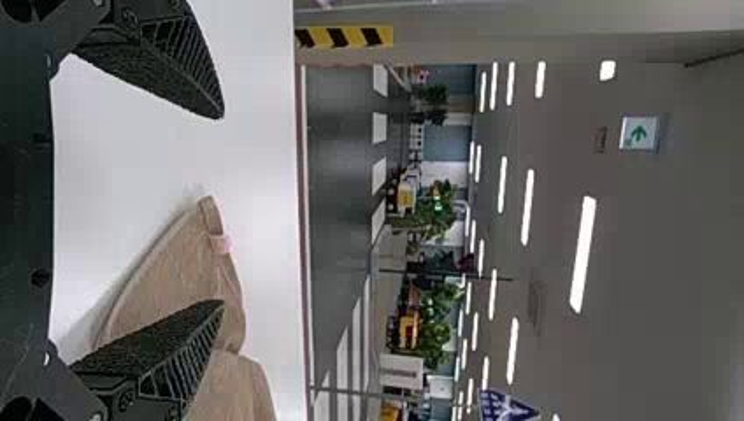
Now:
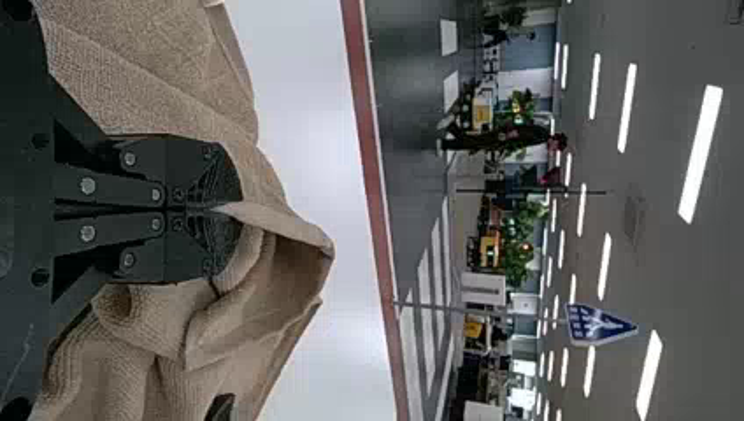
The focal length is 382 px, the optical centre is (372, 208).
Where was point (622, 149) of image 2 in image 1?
[524, 242]
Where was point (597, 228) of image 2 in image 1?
[506, 313]
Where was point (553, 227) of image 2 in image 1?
[468, 309]
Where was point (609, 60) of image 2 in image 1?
[513, 163]
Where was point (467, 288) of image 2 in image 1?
[385, 370]
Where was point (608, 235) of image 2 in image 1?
[515, 320]
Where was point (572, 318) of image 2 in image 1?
[484, 404]
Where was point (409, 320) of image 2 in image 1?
[324, 406]
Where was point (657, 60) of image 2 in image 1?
[551, 170]
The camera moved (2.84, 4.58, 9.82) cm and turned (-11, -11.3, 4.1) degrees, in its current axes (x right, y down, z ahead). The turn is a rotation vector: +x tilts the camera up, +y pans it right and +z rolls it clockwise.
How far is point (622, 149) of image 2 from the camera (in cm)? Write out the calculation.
In image 1: (524, 242)
Lens distortion: small
Corrected for the turn = (524, 242) rotated by (11, 11.3, -4.1) degrees = (621, 153)
Shift in y = 153 - 149 = 4 px, too small to triangulate
Estimated depth ≈ 584.0 cm
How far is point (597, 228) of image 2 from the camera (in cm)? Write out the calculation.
In image 1: (506, 313)
Lens distortion: small
Corrected for the turn = (506, 313) rotated by (11, 11.3, -4.1) degrees = (597, 230)
Shift in y = 230 - 228 = 2 px, too small to triangulate
Estimated depth ≈ 732.8 cm
